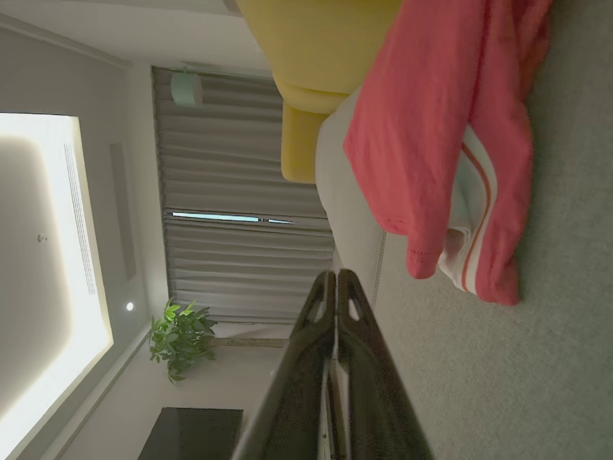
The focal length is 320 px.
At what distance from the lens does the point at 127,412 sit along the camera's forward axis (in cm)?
280.4

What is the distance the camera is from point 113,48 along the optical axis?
2.701m

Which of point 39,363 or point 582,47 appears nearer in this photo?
point 582,47

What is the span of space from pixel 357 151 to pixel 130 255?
4003 millimetres

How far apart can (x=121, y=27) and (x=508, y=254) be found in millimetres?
2509

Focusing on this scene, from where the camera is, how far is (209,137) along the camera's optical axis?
3.596m

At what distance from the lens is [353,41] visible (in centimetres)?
65.5

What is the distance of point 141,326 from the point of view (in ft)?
13.114

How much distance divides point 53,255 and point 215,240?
5.024ft

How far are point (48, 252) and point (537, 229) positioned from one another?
3.399 m

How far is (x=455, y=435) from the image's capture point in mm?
190

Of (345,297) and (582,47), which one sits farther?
(582,47)

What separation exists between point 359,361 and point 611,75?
0.150m

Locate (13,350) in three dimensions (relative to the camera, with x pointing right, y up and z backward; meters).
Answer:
(-2.167, -0.886, -2.381)

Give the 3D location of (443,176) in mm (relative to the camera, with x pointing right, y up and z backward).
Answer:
(72, 28, -166)

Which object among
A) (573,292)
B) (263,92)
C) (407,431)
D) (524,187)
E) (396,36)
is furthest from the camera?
(263,92)

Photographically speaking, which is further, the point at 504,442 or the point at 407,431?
the point at 504,442

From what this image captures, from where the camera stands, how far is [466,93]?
0.513 ft

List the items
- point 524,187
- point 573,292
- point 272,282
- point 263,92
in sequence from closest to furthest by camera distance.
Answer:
point 573,292, point 524,187, point 263,92, point 272,282

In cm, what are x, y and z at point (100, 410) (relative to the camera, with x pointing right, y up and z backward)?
(-184.4, -161.5, -283.3)

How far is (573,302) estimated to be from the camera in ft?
0.401

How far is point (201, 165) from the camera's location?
12.056 feet

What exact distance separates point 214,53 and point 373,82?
264.9 cm
